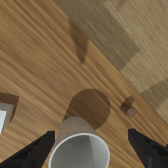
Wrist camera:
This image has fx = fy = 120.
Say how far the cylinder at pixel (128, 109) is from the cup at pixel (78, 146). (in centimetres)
12.7 cm
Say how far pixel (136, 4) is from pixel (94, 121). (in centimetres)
114.3 cm
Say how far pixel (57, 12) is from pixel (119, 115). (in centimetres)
24.7 cm
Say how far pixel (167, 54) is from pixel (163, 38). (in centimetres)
15.6 cm
